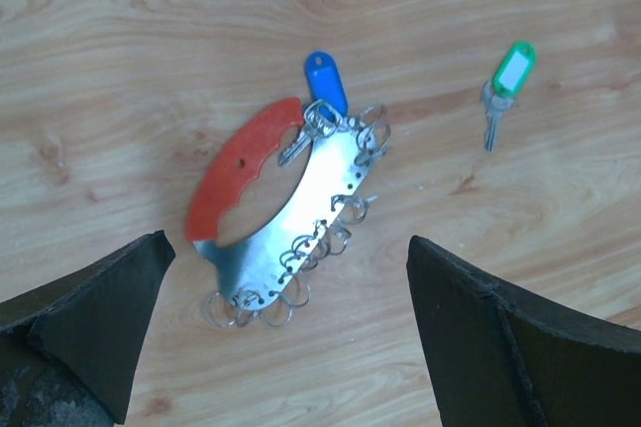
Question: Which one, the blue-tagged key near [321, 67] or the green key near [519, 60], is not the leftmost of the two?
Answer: the green key

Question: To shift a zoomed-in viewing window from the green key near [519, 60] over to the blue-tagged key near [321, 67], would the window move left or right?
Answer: left

